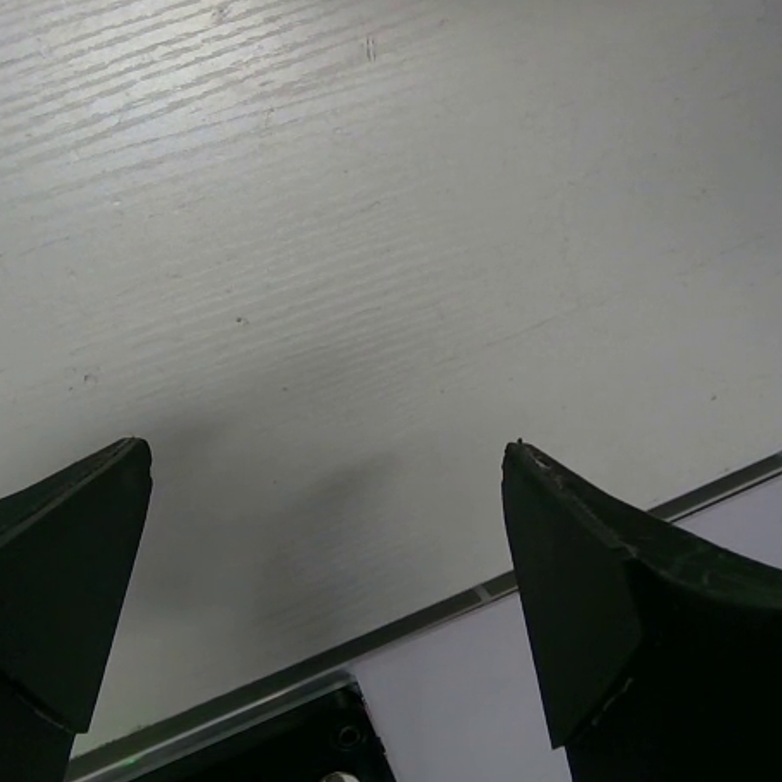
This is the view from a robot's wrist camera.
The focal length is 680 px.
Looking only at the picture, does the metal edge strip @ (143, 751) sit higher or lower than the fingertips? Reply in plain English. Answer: In the picture, the metal edge strip @ (143, 751) appears lower than the fingertips.
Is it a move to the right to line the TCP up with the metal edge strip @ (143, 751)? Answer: No
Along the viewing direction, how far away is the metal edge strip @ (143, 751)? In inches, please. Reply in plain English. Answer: The metal edge strip @ (143, 751) sits about 10.2 inches away.
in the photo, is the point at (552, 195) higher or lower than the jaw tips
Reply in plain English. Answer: The point at (552, 195) is higher in the photo.
